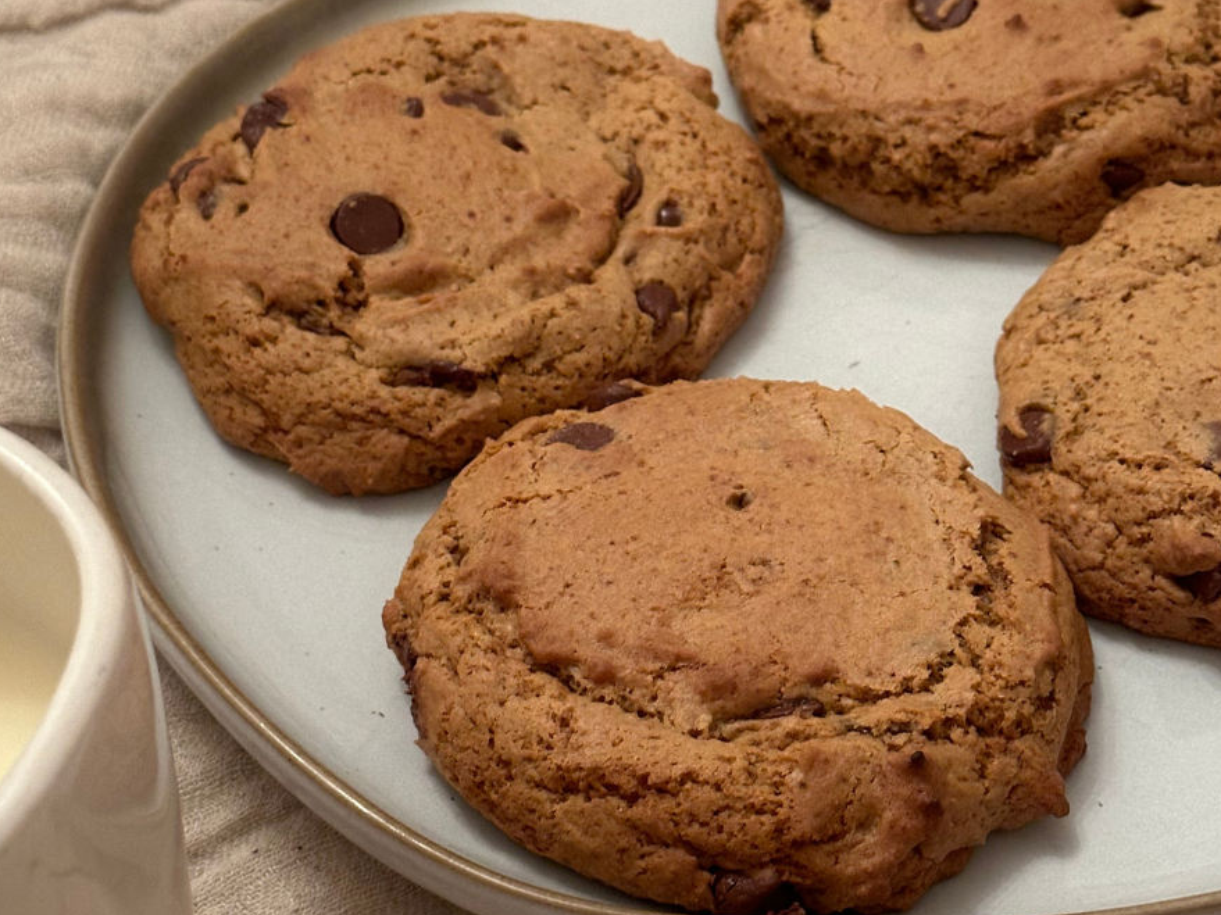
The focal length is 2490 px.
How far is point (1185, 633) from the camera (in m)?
0.313
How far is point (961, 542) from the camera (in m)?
0.303
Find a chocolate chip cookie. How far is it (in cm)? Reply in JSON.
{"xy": [743, 649], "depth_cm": 28.9}
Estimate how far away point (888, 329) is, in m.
0.353
